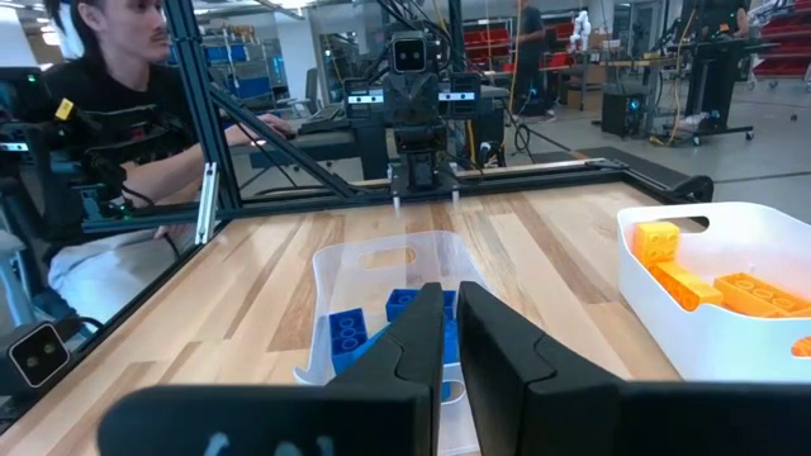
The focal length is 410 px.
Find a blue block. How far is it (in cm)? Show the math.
Pixel: (347, 327)
Edges: (331, 343), (366, 340)
Apparent size = sqrt((366 - 331)^2 + (343 - 340)^2) = 35 px
Real size: about 3.0 cm
Depth = focal length * real size / apparent size = 410 * 3.0 / 35 = 35.1 cm
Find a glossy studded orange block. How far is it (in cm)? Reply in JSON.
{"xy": [688, 289], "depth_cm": 34.4}
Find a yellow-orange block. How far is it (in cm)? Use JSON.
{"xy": [657, 233], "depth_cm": 38.4}
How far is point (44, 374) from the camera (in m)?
0.354
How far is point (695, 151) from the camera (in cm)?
386.0
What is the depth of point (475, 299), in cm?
9.2
